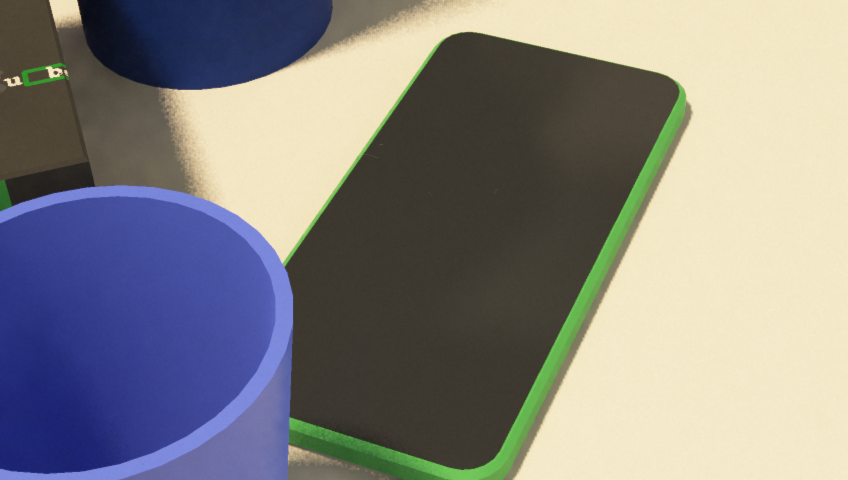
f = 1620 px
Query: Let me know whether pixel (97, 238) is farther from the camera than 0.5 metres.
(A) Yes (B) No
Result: B
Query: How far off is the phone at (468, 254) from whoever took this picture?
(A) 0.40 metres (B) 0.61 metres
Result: A
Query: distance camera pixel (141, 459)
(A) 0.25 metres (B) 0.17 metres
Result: A
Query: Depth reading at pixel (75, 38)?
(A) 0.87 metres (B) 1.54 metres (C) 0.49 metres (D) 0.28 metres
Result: C
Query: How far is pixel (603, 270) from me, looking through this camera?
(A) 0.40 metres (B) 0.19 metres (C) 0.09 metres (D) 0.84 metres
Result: A
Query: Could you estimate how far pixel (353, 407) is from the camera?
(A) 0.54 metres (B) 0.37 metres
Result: B
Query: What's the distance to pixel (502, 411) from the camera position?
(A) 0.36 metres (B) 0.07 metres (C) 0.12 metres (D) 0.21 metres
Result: A
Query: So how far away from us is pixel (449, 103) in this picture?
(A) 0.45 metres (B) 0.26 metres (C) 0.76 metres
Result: A
